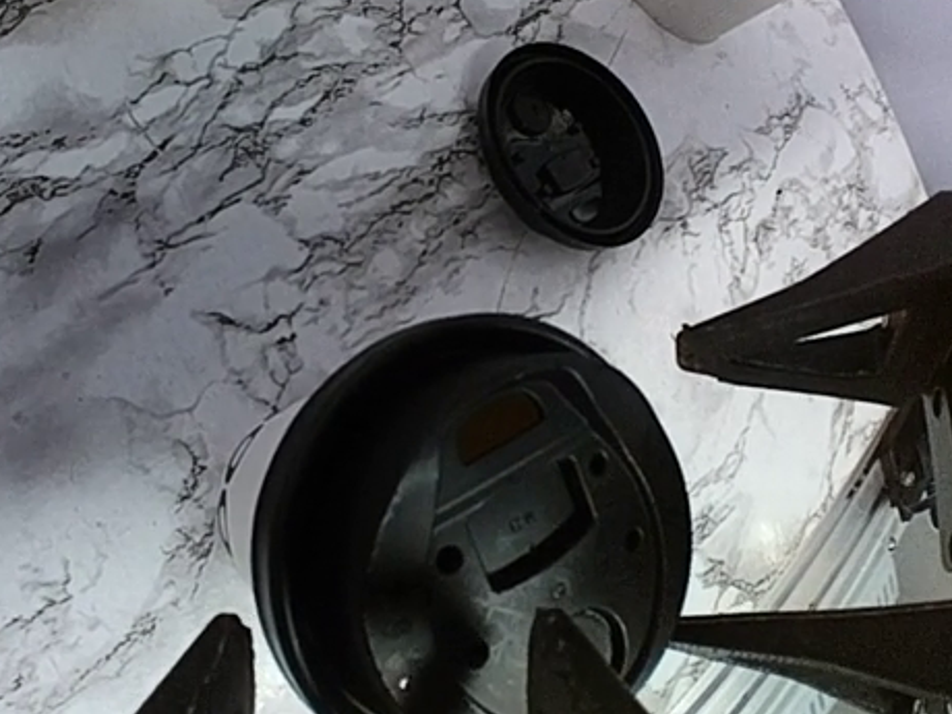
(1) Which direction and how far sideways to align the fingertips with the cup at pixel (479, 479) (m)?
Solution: 0.014 m right
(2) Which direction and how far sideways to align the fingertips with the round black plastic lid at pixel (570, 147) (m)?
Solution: 0.079 m right
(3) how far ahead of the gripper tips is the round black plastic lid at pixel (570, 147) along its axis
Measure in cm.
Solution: 22.7 cm
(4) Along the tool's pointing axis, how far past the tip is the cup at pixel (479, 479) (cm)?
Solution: 2.1 cm
